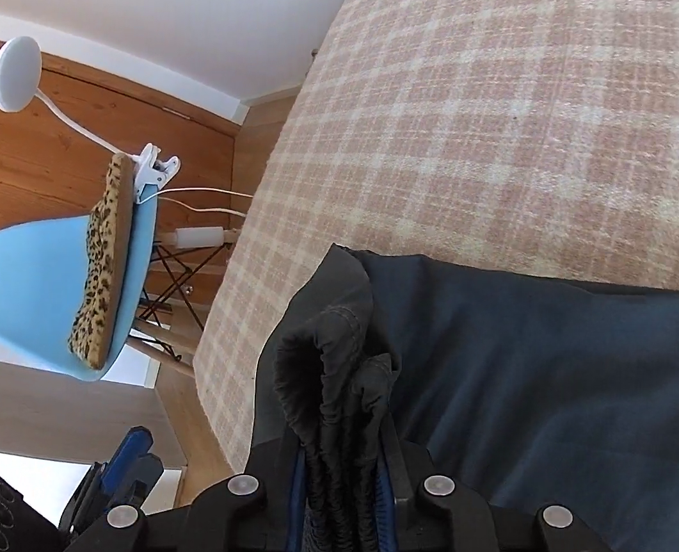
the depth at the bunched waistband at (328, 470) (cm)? About 9.5 centimeters.
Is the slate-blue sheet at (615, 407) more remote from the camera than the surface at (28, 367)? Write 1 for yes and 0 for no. 0
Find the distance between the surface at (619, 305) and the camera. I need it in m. About 0.110 meters.
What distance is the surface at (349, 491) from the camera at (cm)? About 9.5 centimeters.
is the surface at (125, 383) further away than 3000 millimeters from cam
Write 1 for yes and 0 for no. 0
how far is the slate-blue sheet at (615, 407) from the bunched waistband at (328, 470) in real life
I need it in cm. About 9.8 centimeters.
